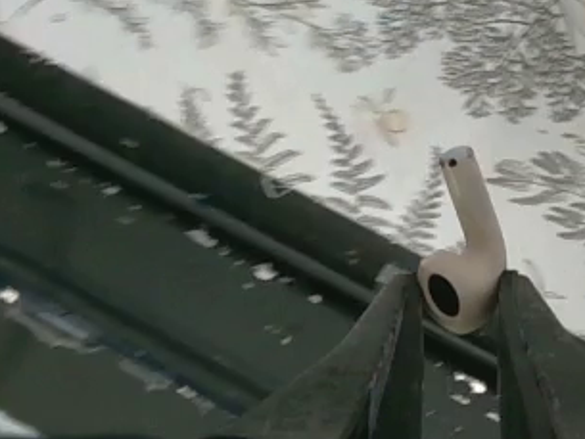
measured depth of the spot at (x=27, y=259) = 34.6cm
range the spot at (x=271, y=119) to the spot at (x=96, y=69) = 6.6cm
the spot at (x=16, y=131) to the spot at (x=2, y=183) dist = 2.2cm
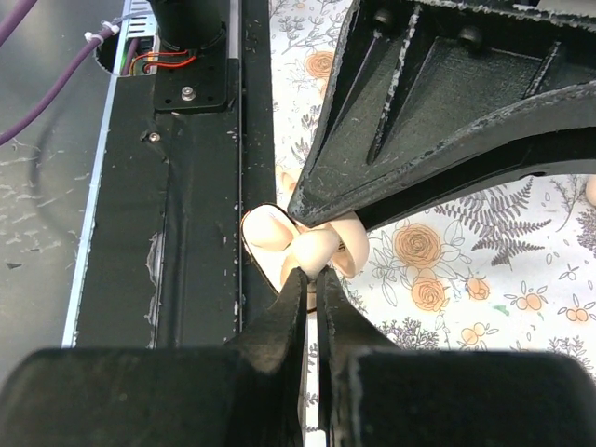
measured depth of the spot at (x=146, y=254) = 32.7cm
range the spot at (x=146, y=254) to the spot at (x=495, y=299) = 27.8cm
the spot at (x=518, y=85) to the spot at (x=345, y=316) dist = 8.0cm
